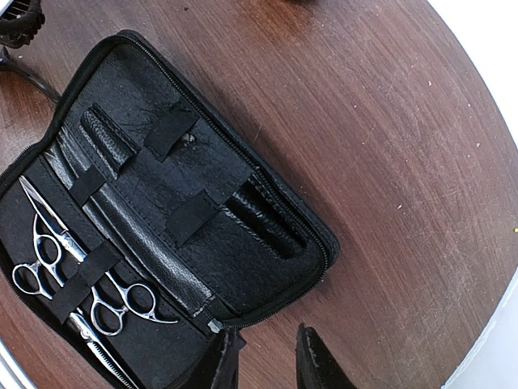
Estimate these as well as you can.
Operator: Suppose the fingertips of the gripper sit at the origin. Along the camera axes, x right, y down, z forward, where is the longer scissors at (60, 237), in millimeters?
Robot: (-153, -22, 72)
